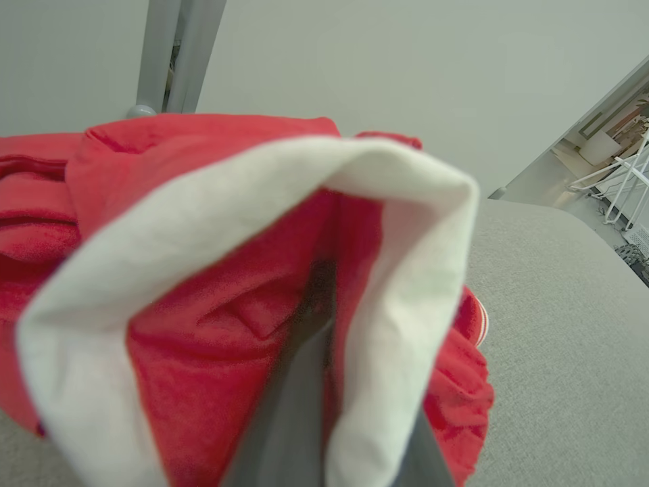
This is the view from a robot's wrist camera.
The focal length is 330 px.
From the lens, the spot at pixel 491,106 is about 72.6 cm away.
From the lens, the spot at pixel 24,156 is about 13.2 cm away.
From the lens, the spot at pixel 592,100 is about 84.1 cm away.
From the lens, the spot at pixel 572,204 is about 278.1 cm away.
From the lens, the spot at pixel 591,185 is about 305.6 cm away.
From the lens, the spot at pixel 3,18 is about 32.4 cm away.
